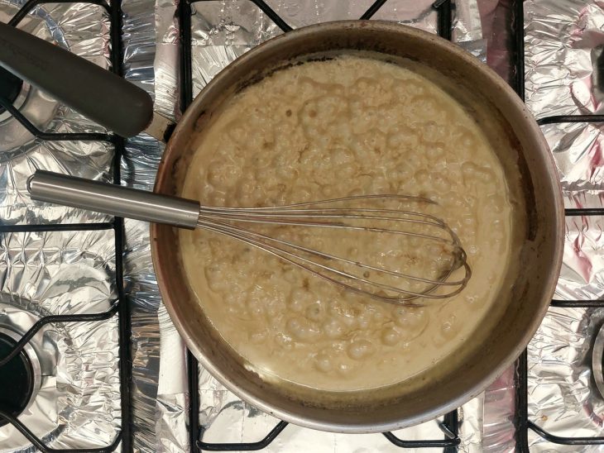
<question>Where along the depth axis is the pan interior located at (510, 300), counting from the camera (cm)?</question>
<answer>45.6 cm</answer>
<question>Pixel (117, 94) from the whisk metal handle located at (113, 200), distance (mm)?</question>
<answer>63 mm</answer>
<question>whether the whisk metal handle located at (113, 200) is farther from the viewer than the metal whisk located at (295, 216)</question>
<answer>no</answer>
